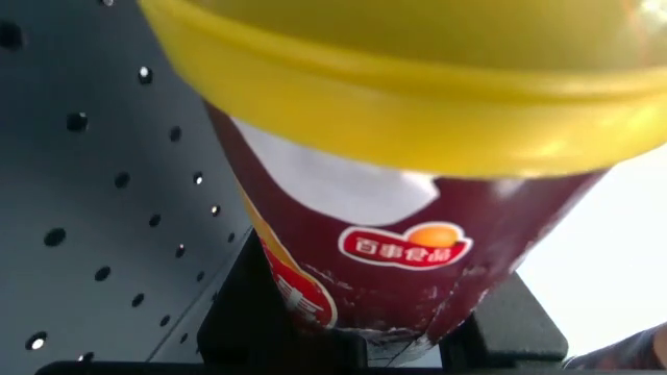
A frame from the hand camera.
Question: In three-dimensional space, how far apart are the surface at (98, 305) and the surface at (85, 86)?
Answer: The distance is about 7.3 centimeters.

Question: Please compute the straight-line distance between the surface at (46, 222) and the surface at (178, 118).
Answer: It's about 4.9 centimeters.

Question: How far back from the lens is the surface at (171, 166)?
Answer: Around 12.1 centimeters.

Question: Calculate the distance from the surface at (178, 342) to the surface at (92, 86).
Answer: Around 12.8 centimeters, point to point.

Question: Relative to the camera, is the surface at (85, 86) nearer than the surface at (98, 305)?
Answer: yes

